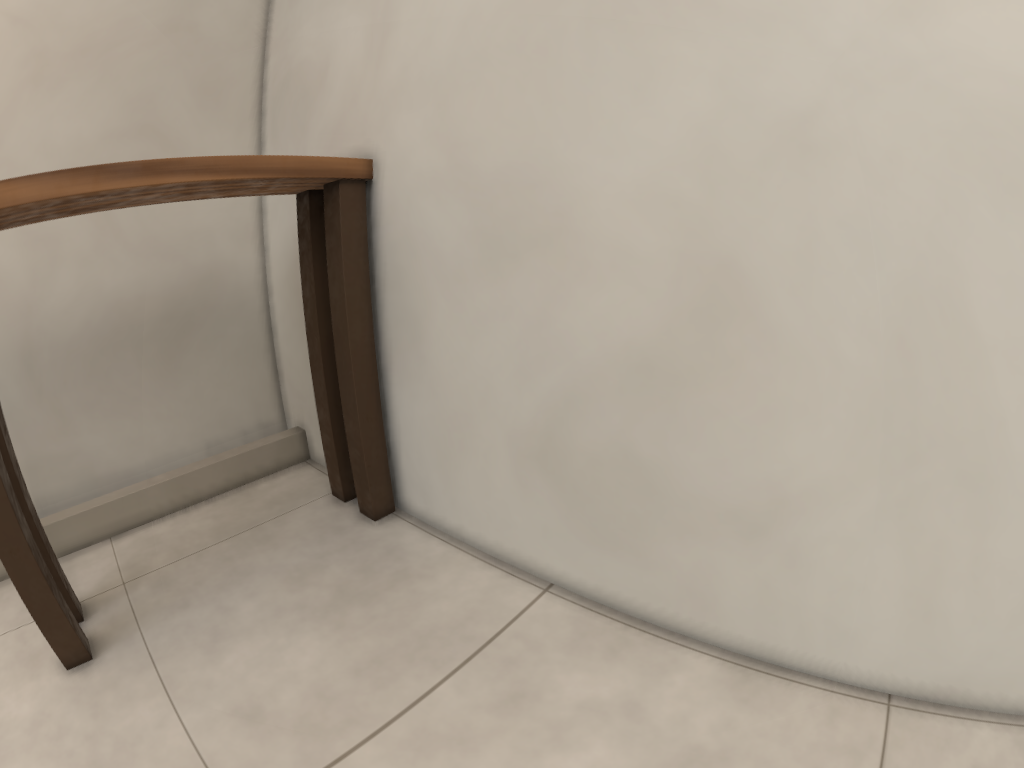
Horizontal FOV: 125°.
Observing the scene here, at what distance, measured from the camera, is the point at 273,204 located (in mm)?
1075

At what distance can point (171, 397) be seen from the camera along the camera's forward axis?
100.8 cm

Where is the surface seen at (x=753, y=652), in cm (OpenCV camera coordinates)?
(35.6, 39.6, 55.3)

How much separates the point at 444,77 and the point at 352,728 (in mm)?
961

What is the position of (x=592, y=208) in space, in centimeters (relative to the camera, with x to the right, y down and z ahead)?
(10.1, -22.1, 55.9)

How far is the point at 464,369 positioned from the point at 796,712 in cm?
73.4

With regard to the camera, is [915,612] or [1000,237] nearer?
[1000,237]

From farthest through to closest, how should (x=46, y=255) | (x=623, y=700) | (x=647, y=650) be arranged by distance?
(x=46, y=255) > (x=647, y=650) > (x=623, y=700)

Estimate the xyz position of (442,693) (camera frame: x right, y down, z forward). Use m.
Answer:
(-0.095, 0.424, 0.544)

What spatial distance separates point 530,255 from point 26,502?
925 mm

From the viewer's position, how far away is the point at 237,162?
1.937 feet

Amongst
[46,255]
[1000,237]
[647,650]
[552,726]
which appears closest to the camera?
[1000,237]

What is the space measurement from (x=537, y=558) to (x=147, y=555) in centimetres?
84.0

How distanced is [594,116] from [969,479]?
0.624m

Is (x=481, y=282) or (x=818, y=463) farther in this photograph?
(x=481, y=282)

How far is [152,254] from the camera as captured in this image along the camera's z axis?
2.961 feet

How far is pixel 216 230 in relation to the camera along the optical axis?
1030mm

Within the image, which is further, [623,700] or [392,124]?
[392,124]

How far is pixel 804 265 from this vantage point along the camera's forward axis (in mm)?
421

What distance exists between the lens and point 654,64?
45.2 cm

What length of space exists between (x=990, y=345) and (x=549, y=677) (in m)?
0.683

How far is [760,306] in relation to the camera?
46.4cm

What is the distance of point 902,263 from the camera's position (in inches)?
13.82
